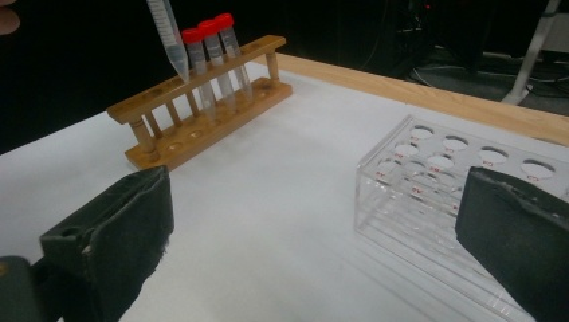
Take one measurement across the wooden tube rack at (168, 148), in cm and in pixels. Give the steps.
Real size ~ 8.5 cm
Edges: (194, 72), (223, 136)
Size in the image = sqrt((223 - 194)**2 + (136 - 72)**2) = 70 px
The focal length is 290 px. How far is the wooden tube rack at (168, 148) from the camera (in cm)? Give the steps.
Distance from the camera = focal length * real size / size in the image = 290 * 8.5 / 70 = 35.2 cm
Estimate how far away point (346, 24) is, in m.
1.466
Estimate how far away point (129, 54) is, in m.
0.965
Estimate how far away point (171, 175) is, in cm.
33.6
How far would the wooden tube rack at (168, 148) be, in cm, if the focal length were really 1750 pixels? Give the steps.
Distance from the camera = focal length * real size / size in the image = 1750 * 8.5 / 70 = 212.5 cm
